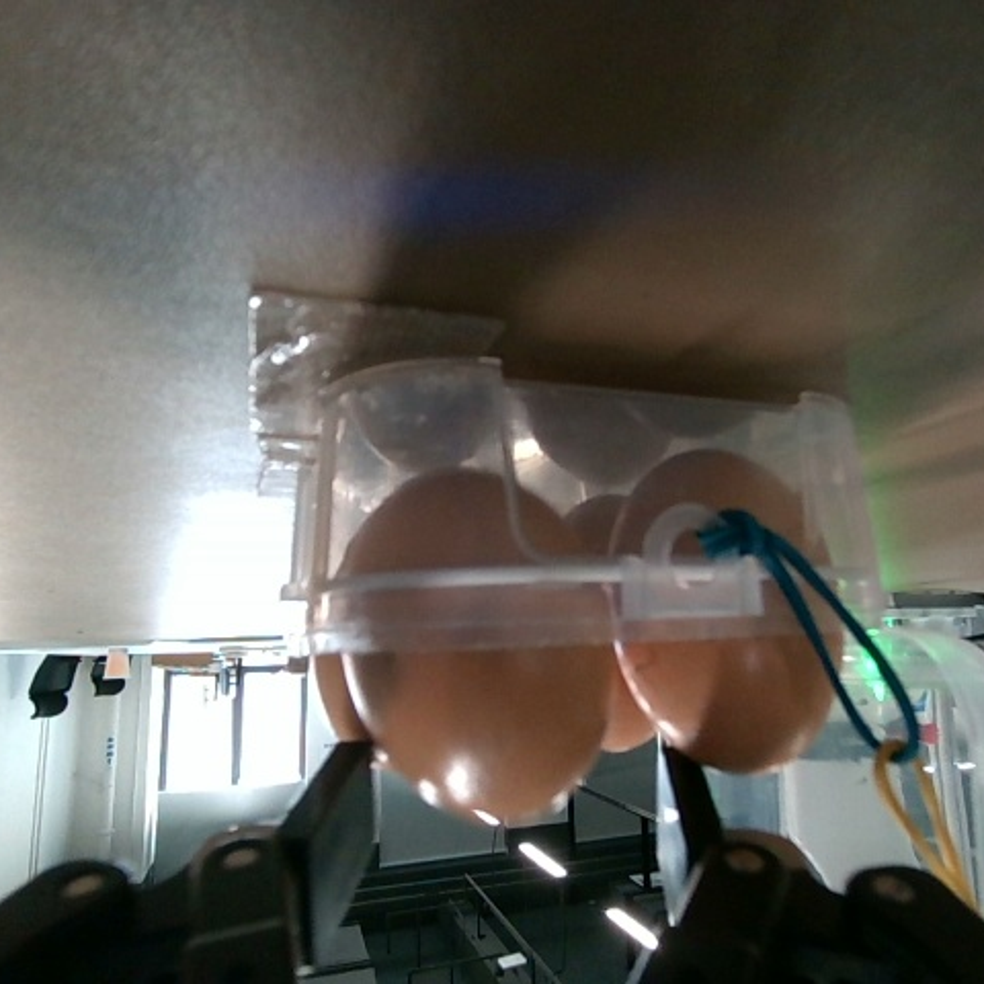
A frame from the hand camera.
Robot, is the tan-orange egg at (593,517) under 5 cm from your finger tips? Answer: No.
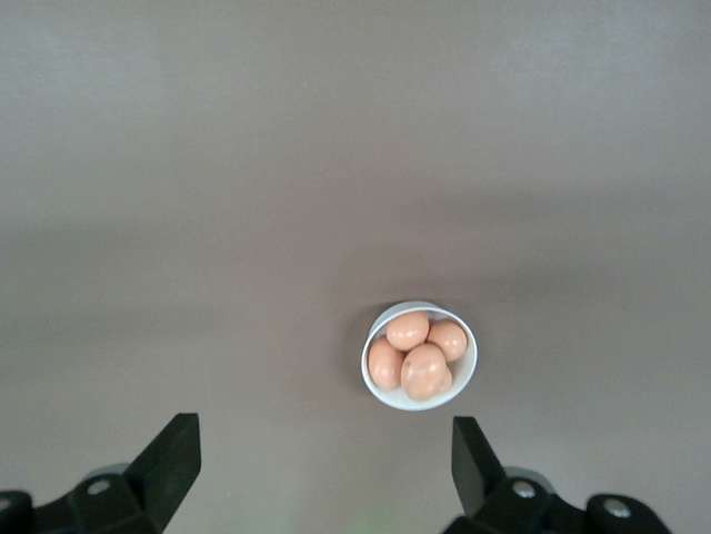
Robot, is the bowl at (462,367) under 60 cm from your finger tips? Answer: Yes.
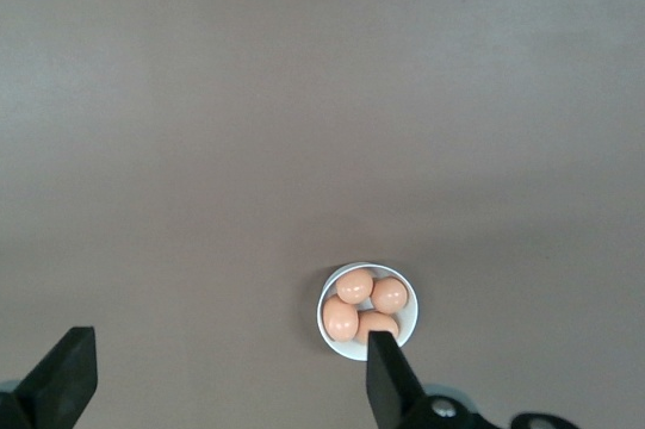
Robot, is the tan-orange egg at (373,319) under 80 cm from your finger tips? Answer: Yes.
